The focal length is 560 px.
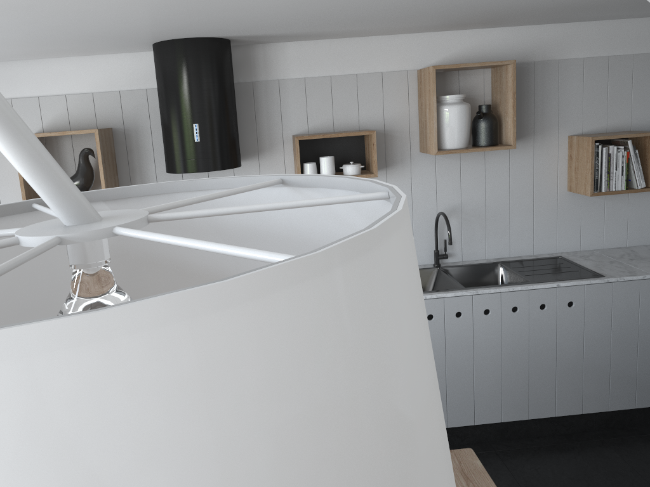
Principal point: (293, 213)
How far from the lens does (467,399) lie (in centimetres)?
306

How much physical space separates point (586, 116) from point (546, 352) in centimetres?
145

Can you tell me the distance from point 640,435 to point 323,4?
2.86 meters

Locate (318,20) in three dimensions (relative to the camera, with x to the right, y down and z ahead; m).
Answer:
(0.12, -0.88, 2.57)

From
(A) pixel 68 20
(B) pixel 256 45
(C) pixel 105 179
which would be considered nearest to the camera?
(A) pixel 68 20

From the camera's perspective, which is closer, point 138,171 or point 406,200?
point 406,200

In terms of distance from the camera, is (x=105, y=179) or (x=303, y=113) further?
(x=303, y=113)

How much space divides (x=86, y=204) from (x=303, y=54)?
307cm

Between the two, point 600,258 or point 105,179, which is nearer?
point 105,179

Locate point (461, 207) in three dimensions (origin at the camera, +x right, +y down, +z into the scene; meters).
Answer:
(1.04, -0.04, 3.47)

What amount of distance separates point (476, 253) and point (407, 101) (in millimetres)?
1050

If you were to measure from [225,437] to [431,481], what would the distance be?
0.14 metres

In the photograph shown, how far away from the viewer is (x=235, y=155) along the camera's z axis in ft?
9.91

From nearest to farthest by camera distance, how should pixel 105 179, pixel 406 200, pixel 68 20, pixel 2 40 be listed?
pixel 406 200, pixel 68 20, pixel 2 40, pixel 105 179

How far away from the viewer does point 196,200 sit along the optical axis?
0.42 metres

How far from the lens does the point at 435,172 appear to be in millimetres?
3418

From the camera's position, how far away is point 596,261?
3.32 meters

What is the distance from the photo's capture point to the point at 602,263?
3270 millimetres

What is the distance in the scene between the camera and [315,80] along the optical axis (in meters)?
3.28

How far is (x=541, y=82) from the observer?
11.0ft

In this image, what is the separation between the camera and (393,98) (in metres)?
3.33

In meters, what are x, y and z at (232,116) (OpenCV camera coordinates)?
(-0.32, -0.51, 2.99)

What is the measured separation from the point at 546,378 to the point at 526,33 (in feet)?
6.52
